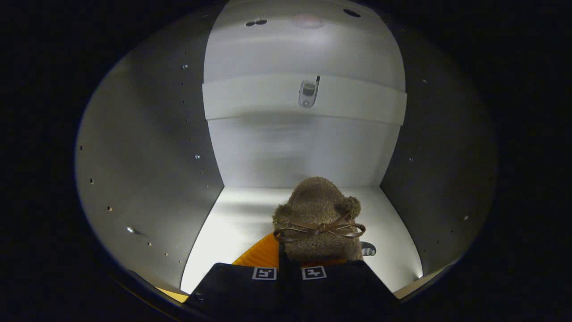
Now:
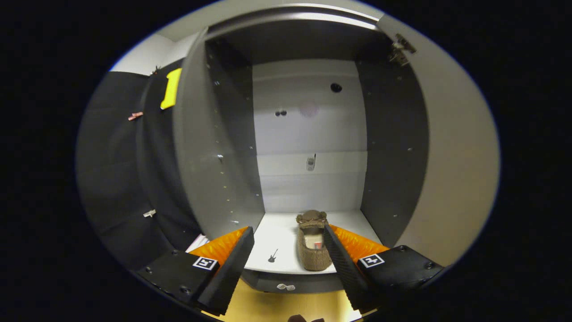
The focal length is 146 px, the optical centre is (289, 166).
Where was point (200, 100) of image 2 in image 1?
out of view
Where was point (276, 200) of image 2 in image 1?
[242, 164]
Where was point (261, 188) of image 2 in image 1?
[211, 142]
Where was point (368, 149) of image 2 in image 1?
[405, 90]
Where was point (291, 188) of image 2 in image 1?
[268, 141]
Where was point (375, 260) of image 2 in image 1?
on the gripper
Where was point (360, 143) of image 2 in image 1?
[394, 78]
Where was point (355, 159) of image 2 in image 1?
[386, 100]
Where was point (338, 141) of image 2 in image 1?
[360, 65]
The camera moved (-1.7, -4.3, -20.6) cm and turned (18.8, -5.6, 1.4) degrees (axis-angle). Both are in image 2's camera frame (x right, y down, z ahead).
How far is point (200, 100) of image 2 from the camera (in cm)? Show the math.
Match in image 1: out of view, so can't triangulate
Estimated depth ≈ 18.2 cm
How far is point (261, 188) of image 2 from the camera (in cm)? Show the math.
Match in image 1: (211, 142)
Lens distortion: too large to triangulate
Estimated depth ≈ 44.4 cm
